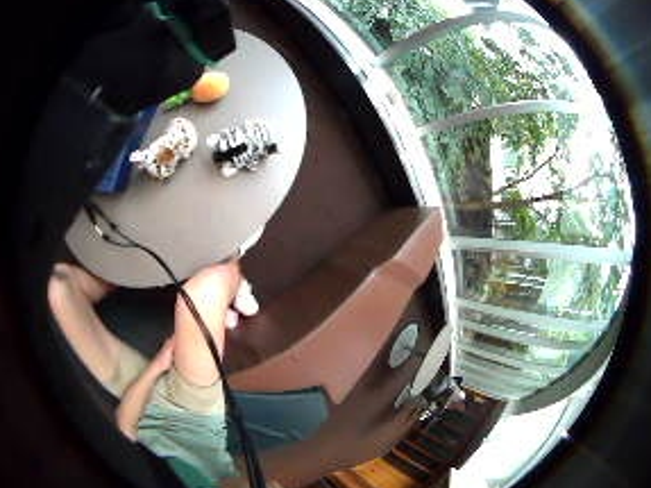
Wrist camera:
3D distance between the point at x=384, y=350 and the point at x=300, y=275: 1.53 m.
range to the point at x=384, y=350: 1.74 m.
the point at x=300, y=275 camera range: 1.01 m.
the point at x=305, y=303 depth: 0.77 m.
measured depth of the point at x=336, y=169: 1.11 m.
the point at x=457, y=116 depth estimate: 0.79 m.
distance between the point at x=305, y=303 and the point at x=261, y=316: 0.25 m.
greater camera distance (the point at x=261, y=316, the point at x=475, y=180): The point at x=475, y=180.
